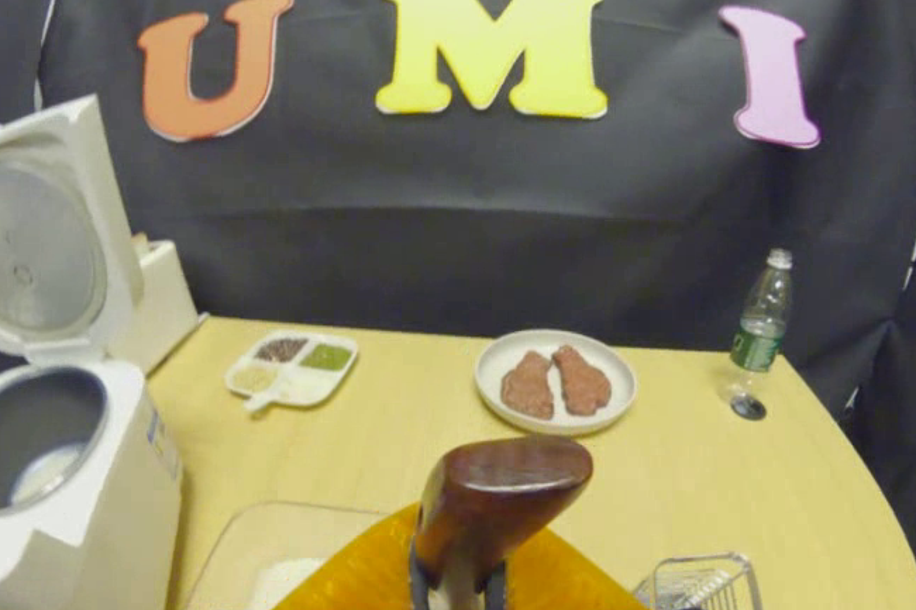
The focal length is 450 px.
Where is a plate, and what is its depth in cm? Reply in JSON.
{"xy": [543, 340], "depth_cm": 64.1}
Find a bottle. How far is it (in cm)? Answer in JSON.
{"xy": [768, 302], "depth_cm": 45.6}
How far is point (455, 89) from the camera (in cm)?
62.0
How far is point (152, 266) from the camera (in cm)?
56.3
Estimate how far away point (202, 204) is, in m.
0.705
